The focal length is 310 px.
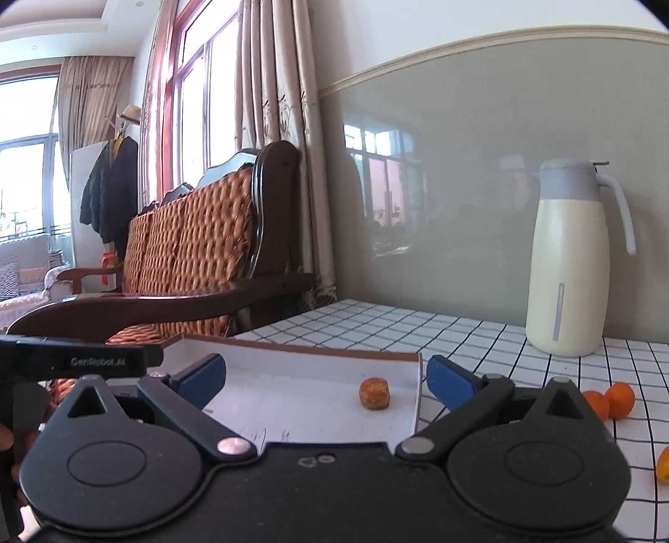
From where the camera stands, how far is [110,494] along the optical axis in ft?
0.112

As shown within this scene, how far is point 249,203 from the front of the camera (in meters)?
0.710

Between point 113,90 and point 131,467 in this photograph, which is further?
point 113,90

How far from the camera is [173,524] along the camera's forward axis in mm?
33

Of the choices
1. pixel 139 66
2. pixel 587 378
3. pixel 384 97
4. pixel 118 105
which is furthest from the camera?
pixel 118 105

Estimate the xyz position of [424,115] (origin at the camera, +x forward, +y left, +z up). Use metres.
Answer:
(0.559, -0.200, 0.348)

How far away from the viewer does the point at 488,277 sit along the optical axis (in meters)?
0.532

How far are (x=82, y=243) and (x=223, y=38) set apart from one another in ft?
6.925

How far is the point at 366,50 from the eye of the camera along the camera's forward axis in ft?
2.073

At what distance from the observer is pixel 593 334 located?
1.020 feet

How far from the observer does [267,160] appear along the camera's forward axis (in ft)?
2.237

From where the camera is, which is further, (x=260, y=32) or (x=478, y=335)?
(x=260, y=32)

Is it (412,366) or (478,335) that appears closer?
(412,366)

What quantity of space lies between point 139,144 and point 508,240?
228.4 cm

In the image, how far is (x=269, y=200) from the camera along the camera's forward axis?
2.290ft

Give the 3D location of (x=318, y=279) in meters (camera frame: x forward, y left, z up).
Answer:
(0.783, 0.024, 0.011)

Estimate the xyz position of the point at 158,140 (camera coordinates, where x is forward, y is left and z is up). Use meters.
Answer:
(1.652, 1.100, 0.926)

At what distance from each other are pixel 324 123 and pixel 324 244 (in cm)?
32.7

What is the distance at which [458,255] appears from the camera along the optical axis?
56.9 centimetres

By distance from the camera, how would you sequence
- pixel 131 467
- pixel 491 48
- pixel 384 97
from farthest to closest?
pixel 384 97 > pixel 491 48 > pixel 131 467

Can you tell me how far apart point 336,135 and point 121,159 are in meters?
1.946

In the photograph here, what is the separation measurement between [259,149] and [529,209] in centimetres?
69.6

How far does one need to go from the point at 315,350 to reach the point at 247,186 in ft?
1.682
